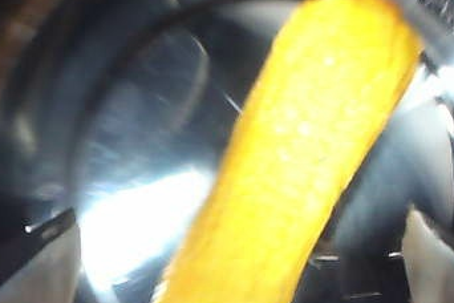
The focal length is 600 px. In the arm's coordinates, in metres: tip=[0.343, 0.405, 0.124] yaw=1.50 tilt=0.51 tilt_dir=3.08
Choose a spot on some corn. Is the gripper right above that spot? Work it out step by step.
Corn: at (274, 205)
Spot straight below the gripper: (243, 221)
Error right in the picture ~ 0.008 m
Error up in the picture ~ 0.004 m
Picture right, in the arm's axes = (cos(yaw), sin(yaw)) = (cos(1.50), sin(1.50)) = (0.071, 0.997)
Picture up, in the arm's axes = (-sin(yaw), cos(yaw)) = (-0.997, 0.071)
Move = error right * picture right + error up * picture up = 0.008 * (0.071, 0.997) + 0.004 * (-0.997, 0.071) = (-0.003, 0.008) m
Goal = tip + move = (0.343, 0.405) + (-0.003, 0.008) = (0.340, 0.413) m
Length of the move = sqrt((-0.003)**2 + 0.008**2) = 0.009 m
Lined up (within 0.02 m)? 0.009 < 0.02, so yes
